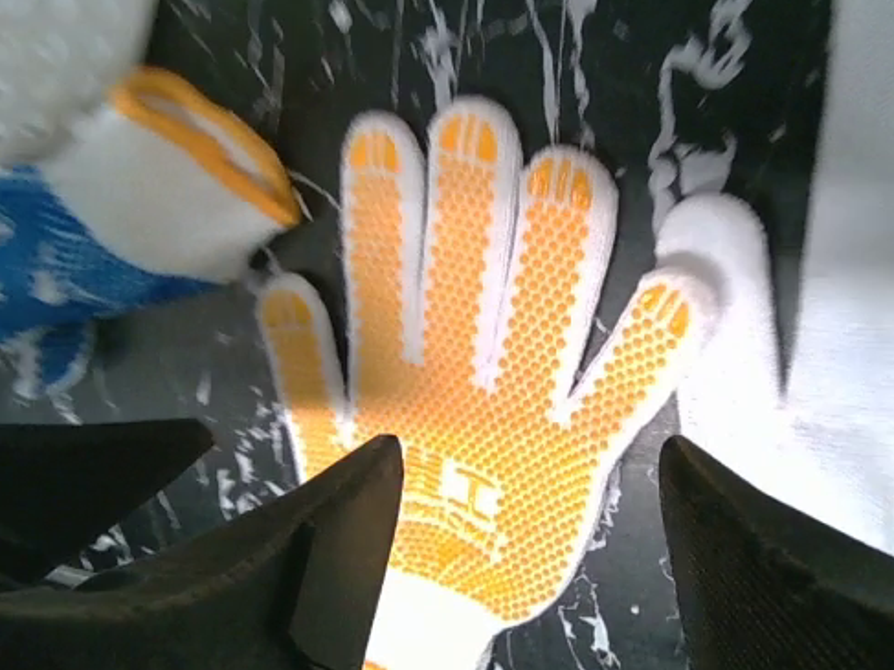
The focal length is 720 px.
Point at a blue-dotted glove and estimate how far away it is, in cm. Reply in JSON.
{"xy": [156, 206], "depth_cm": 23.9}
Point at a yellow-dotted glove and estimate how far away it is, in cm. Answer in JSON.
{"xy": [474, 285], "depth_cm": 22.8}
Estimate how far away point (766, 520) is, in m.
0.098
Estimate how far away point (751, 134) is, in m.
0.183
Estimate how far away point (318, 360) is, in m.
0.268
